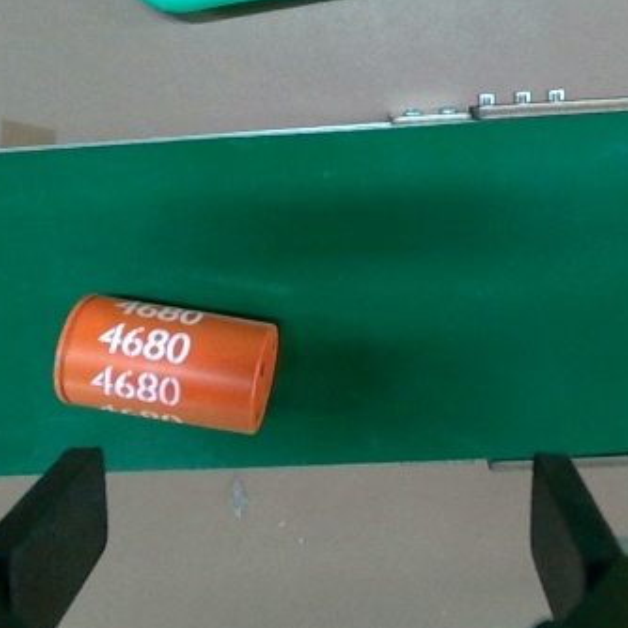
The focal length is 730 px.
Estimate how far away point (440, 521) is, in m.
0.406
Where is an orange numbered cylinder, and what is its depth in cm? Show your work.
Pixel: (153, 360)
Endpoints: (58, 343), (271, 381)
Apparent size = √((271 − 58)² + (381 − 343)²) = 216 px
Physical size ≈ 8.7 cm
Depth = focal length × physical size / apparent size = 730 × 8.7 / 216 = 29.4 cm
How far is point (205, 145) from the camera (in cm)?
30.1
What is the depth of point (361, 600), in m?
0.417
